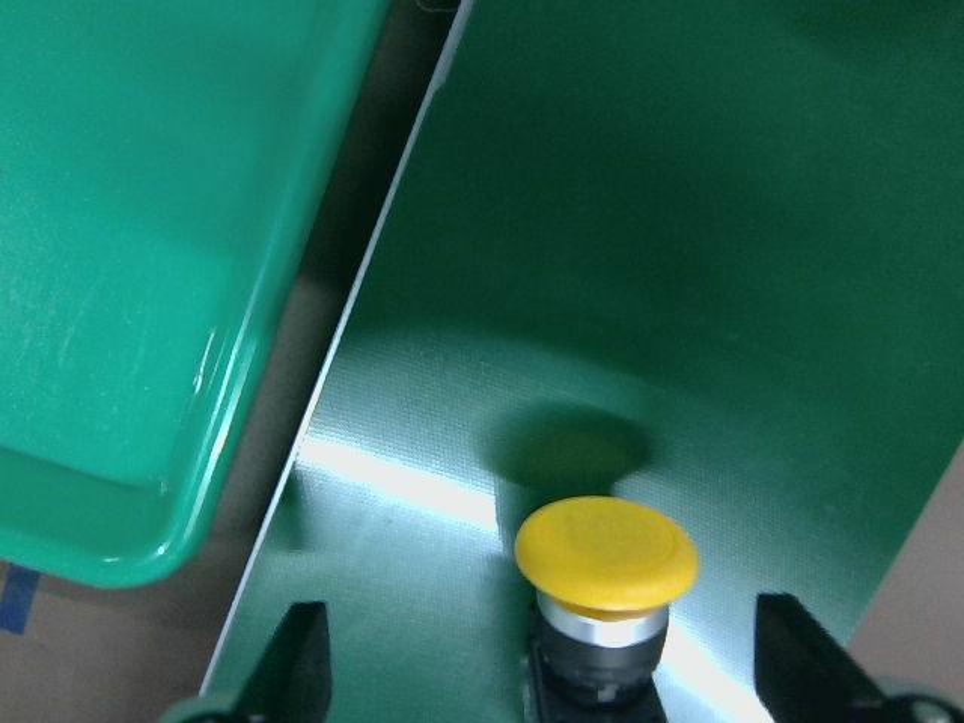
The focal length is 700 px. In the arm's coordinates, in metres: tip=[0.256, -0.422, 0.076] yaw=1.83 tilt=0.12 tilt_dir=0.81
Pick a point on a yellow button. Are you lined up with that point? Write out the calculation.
Yellow button: pixel (600, 553)
Where the gripper would land: (537, 618)
Gap right in the picture ≈ 0.011 m
Gap up in the picture ≈ 0.023 m
Picture right, in the arm's axes = (cos(yaw), sin(yaw)) = (cos(1.83), sin(1.83)) = (-0.256, 0.967)
Picture up, in the arm's axes = (-sin(yaw), cos(yaw)) = (-0.967, -0.256)
Move = gap right × picture right + gap up × picture up = 0.011 × (-0.256, 0.967) + 0.023 × (-0.967, -0.256) = (-0.025, 0.005) m
Goal = tip + move = (0.256, -0.422) + (-0.025, 0.005) = (0.231, -0.417) m
Distance to move = √((-0.025)² + 0.005²) = 0.025 m
Lined up (within 0.02 m)? 0.025 ≥ 0.02, so no
